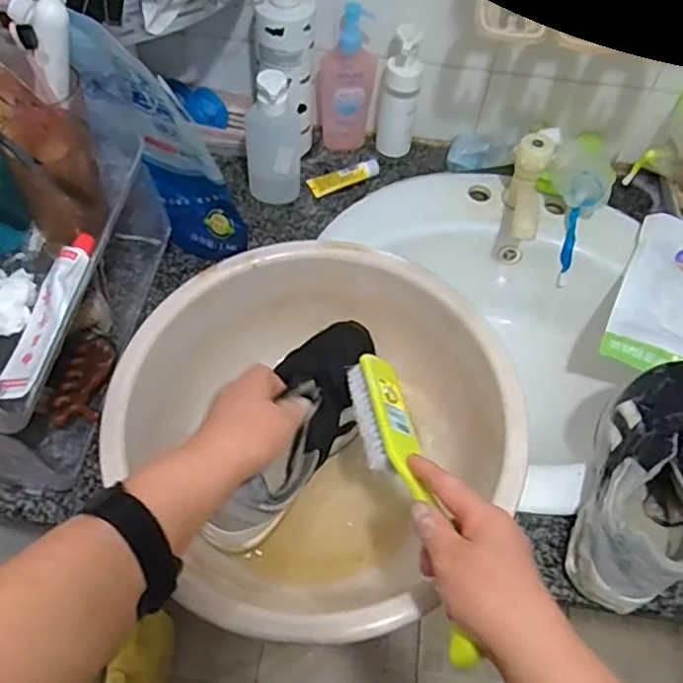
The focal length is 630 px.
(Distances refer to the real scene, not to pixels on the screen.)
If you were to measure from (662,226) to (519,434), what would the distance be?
1.458ft

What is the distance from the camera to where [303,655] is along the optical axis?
1190 mm

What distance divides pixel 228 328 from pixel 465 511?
11.54 inches

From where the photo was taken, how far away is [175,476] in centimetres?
36.6

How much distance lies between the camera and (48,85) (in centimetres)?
52.9

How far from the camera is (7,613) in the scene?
0.29 meters

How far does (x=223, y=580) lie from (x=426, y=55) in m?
0.64

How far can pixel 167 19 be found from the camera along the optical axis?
0.64 metres

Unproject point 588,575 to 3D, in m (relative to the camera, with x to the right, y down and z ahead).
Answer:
(0.213, 0.202, 0.541)

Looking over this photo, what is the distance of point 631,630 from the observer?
122.5 cm

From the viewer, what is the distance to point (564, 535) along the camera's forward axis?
1.925ft

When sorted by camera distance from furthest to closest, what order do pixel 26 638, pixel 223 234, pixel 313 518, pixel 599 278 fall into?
pixel 599 278 → pixel 223 234 → pixel 313 518 → pixel 26 638

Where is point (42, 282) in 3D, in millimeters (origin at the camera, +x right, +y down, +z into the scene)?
(-253, -50, 534)

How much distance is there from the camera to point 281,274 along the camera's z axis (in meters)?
0.59

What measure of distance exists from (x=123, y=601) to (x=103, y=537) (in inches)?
1.40

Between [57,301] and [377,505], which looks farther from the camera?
[377,505]

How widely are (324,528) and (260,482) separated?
100mm

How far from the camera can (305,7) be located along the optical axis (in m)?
0.69

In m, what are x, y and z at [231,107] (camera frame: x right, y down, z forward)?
(-0.150, -0.319, 0.857)

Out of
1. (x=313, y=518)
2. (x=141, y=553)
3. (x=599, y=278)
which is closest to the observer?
(x=141, y=553)

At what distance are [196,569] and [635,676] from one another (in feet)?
3.53

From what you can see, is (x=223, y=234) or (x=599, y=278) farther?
(x=599, y=278)

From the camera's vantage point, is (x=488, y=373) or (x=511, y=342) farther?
(x=511, y=342)
